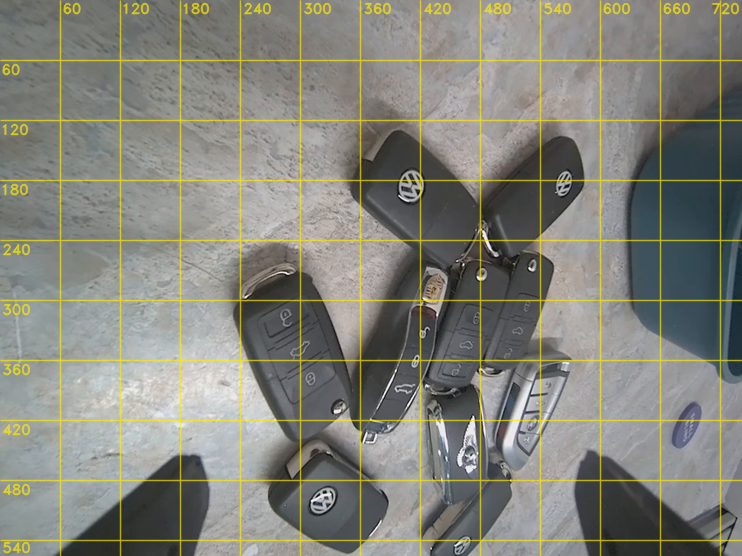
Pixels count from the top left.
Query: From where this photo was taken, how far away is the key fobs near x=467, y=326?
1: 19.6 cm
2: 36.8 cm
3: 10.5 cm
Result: 1: 19.6 cm
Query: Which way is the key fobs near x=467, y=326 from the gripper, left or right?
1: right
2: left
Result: 1: right
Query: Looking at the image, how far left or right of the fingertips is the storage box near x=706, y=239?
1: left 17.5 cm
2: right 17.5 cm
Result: 2: right 17.5 cm
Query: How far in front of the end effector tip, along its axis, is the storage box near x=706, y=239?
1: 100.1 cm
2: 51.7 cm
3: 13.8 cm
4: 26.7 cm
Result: 3: 13.8 cm
